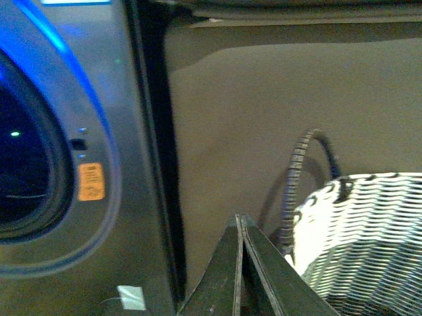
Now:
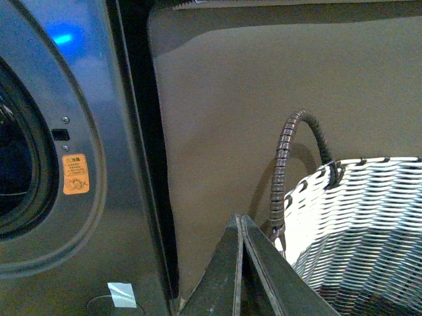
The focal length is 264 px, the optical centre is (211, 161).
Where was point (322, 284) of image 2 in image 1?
[328, 293]
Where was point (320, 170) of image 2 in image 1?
[329, 186]
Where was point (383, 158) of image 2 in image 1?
[392, 174]
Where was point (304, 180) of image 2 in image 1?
[315, 195]
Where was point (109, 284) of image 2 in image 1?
[118, 287]
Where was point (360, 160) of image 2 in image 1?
[369, 175]
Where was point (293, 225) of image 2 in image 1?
[302, 238]
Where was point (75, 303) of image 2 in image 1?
[86, 304]
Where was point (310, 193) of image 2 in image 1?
[320, 207]
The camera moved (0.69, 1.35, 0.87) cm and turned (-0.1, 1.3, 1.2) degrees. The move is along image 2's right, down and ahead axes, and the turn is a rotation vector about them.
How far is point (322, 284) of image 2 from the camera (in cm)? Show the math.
Match in image 1: (328, 293)
Lens distortion: small
Without the rotation = (328, 293) rotated by (0.1, -1.3, -1.2) degrees = (323, 289)
Parallax in y = 289 - 284 = 5 px, too small to triangulate
Estimated depth: about 44.0 cm
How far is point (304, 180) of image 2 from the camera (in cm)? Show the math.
Match in image 1: (315, 195)
Lens distortion: small
Without the rotation = (315, 195) rotated by (0.1, -1.3, -1.2) degrees = (309, 192)
Parallax in y = 192 - 180 = 12 px
Pixels from centre = 192 - 161 = 31 px
Depth = (focal length * move down - pixels from centre * move ahead) / parallax = (264 * 1.35 - 31 * 0.87) / 12 = (356.4 - 26.97) / 12 = 329.43 / 12 = 27.5 cm
